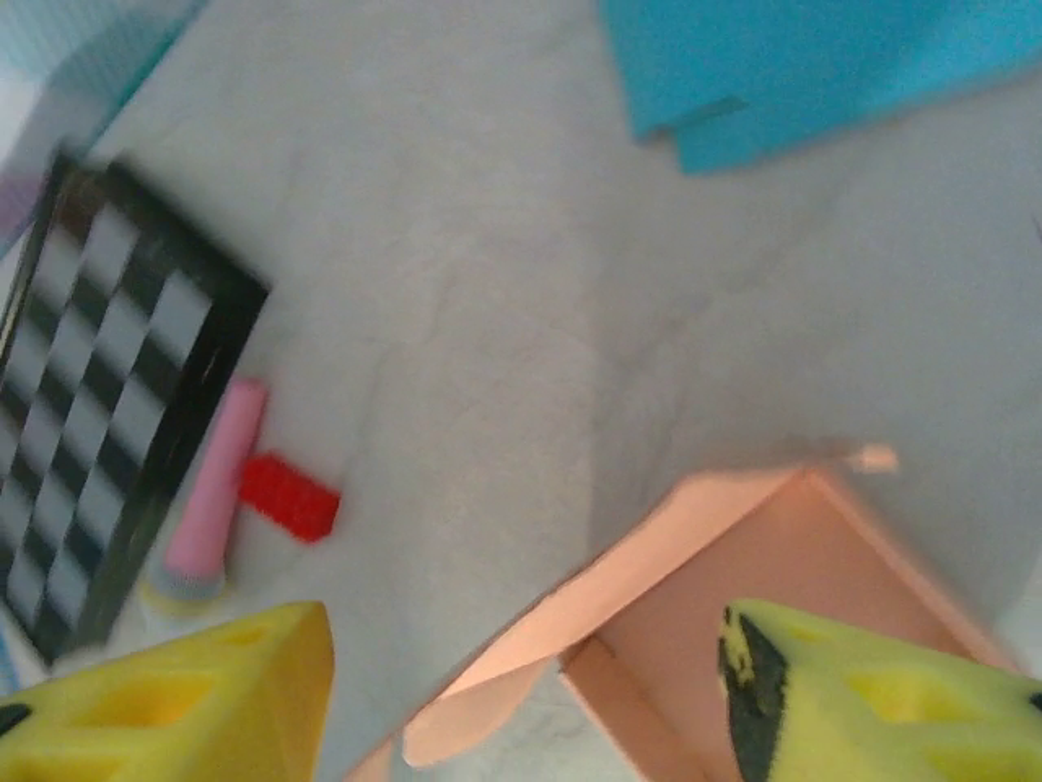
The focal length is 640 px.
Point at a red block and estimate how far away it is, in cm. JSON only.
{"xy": [288, 499], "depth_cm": 39.4}
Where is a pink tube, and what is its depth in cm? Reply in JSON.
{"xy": [214, 489], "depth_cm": 41.1}
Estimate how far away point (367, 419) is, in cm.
38.7
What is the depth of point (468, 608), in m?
0.367
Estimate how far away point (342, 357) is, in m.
0.391
